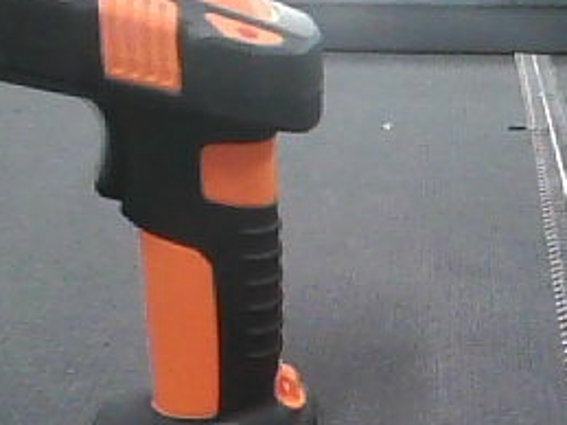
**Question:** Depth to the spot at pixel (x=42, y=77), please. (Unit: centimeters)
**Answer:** roughly 30.0 centimeters

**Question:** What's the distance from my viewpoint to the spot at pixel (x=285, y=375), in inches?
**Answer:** roughly 14.5 inches

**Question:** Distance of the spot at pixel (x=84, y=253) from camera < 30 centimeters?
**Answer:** no

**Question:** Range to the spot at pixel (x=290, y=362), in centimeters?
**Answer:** roughly 44.5 centimeters

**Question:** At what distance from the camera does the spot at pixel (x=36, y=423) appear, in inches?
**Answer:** roughly 16.2 inches

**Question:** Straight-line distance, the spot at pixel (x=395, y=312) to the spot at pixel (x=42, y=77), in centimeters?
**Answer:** roughly 22.8 centimeters

